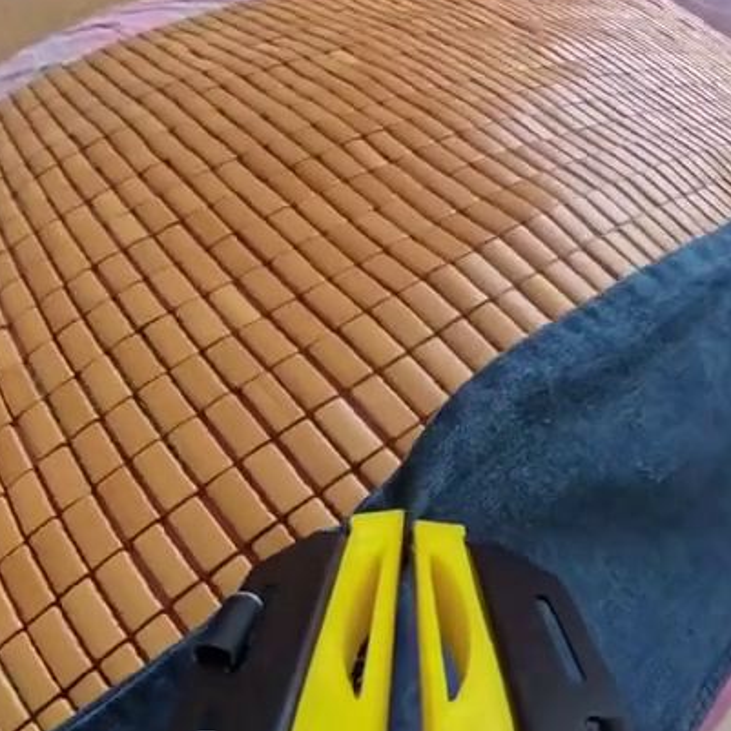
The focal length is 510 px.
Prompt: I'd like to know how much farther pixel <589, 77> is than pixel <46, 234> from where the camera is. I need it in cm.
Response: 21.5 cm

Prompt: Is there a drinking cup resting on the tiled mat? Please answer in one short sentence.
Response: No, there is no drinking cup on the mat.

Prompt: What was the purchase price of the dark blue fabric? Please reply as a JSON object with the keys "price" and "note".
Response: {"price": null, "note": "The purchase price cannot be determined from the photo."}

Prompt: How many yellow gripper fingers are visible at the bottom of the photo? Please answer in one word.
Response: Two

